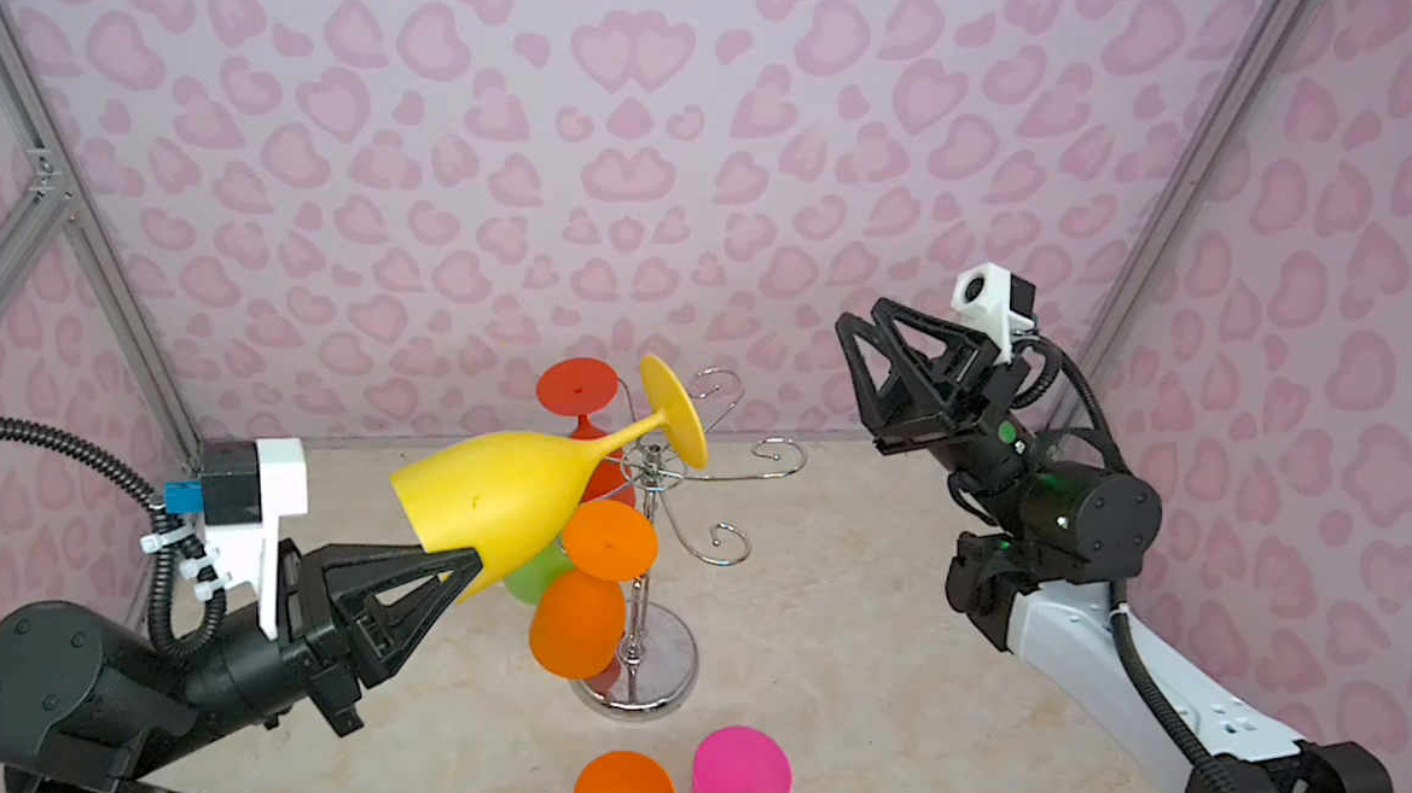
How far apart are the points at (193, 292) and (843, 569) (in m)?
0.850
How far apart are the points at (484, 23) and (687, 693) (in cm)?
70.6
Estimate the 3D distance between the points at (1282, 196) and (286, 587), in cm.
99.5
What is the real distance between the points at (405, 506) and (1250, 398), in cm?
90.8
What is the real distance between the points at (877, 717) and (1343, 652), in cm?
41.3
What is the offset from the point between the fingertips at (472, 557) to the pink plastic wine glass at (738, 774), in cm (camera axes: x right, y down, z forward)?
19.2, 19.5, 27.7
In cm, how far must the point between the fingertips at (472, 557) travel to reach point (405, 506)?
4.5
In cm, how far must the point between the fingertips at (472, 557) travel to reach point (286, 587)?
9.6
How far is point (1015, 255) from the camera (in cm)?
105.7
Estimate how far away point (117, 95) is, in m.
0.901
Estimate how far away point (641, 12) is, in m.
0.859
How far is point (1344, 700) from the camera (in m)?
0.821
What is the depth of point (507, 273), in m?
1.069
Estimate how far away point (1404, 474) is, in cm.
75.7
